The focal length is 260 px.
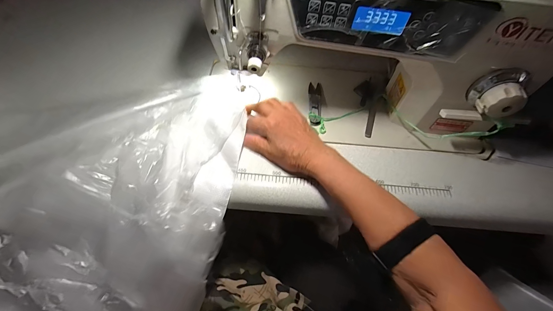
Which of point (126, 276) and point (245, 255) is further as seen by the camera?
point (245, 255)

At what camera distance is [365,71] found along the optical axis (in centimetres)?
51.3

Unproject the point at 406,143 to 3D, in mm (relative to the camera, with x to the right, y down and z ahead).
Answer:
(204, -19, 409)

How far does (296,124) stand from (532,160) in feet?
1.174

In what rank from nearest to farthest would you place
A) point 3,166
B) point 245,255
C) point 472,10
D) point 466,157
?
point 472,10, point 3,166, point 466,157, point 245,255

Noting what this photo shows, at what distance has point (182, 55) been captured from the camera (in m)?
0.497

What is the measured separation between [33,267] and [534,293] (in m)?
0.739

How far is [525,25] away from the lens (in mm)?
268

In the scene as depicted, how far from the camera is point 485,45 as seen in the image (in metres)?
0.291

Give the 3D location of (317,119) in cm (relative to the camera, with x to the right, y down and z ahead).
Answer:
(6.7, -5.9, 41.8)

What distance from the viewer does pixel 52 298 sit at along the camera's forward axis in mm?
288

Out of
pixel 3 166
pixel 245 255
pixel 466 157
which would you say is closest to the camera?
pixel 3 166

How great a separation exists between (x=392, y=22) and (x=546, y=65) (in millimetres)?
191

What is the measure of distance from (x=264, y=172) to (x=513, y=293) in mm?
482

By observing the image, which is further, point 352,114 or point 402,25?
point 352,114

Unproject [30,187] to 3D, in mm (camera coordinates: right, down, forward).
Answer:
(-296, 39, 312)

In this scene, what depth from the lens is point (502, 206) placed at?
363 millimetres

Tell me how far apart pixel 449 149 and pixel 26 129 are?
63.6 centimetres

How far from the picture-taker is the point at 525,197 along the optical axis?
37.2cm

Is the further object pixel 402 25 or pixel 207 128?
pixel 207 128

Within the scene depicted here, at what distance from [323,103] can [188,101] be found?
221 millimetres

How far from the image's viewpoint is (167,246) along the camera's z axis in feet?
1.021

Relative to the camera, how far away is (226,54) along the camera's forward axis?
13.93 inches
